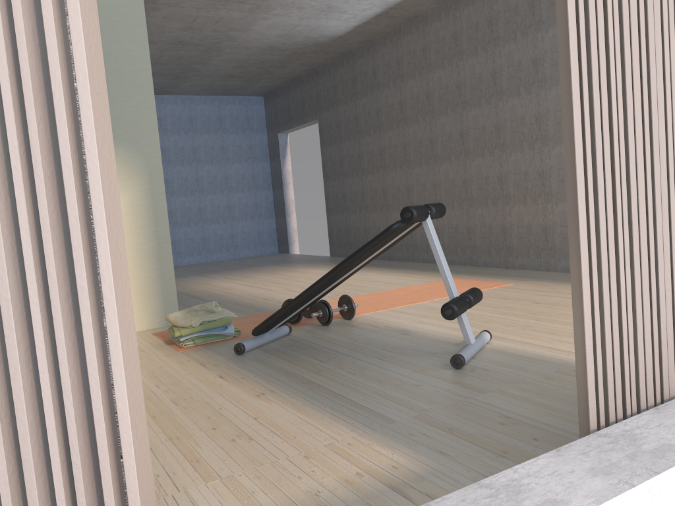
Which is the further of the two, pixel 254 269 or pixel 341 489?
pixel 254 269

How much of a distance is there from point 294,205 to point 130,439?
9412mm

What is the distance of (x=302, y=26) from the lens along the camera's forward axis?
21.1ft

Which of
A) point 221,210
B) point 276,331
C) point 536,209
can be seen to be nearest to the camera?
point 276,331

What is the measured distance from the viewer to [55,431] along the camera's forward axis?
0.73 metres

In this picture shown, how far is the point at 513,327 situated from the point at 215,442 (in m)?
1.95

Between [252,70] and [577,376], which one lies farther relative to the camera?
[252,70]

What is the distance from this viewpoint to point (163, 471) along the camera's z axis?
184cm

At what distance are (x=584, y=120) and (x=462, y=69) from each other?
5069mm

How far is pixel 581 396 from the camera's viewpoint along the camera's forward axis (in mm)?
1301

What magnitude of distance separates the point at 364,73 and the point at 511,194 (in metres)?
2.88

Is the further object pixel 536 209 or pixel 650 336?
pixel 536 209

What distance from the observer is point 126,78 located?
162 inches

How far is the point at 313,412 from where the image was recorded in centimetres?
224

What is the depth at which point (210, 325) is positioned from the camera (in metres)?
3.57

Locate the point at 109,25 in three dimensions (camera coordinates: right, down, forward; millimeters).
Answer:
(-1580, -1580, 4054)

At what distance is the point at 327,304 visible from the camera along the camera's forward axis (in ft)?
12.4

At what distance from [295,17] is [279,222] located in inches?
182

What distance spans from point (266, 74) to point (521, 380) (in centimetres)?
721

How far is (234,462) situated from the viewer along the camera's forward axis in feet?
6.09

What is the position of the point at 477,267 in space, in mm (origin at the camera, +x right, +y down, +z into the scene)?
(1450, 153, 6050)

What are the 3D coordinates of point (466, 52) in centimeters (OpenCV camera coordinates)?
(130, -203, 591)

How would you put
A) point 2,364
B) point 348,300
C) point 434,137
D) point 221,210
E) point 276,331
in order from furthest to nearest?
point 221,210, point 434,137, point 348,300, point 276,331, point 2,364
